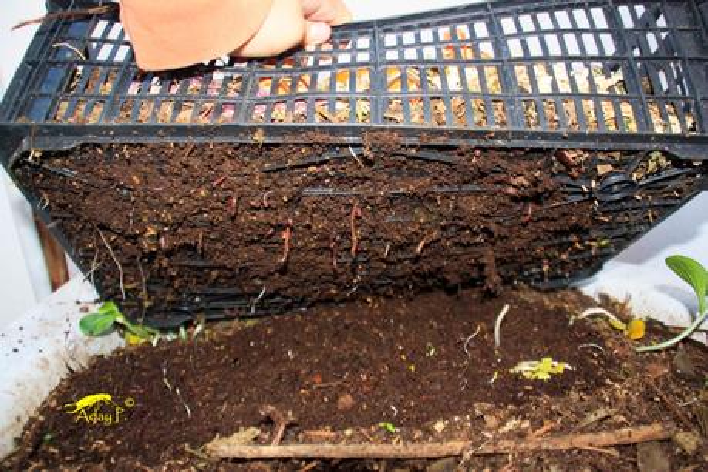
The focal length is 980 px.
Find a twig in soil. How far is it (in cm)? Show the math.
Location: (441, 446)
Endpoints: (210, 451), (668, 437)
Apparent size = √((668 - 210)² + (451 - 437)²) = 458 px
True size ≈ 26.4 cm
Depth = focal length · true size / apparent size = 980 · 26.4 / 458 = 56.5 cm
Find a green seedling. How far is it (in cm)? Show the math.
Location: (111, 321)
Endpoints: (82, 318), (158, 333)
Apparent size = √((158 - 82)² + (333 - 318)²) = 77 px
True size ≈ 5.1 cm
Depth = focal length · true size / apparent size = 980 · 5.1 / 77 = 64.9 cm
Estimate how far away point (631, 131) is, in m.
0.531
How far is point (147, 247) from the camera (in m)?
0.587
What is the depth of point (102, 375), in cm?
63.4
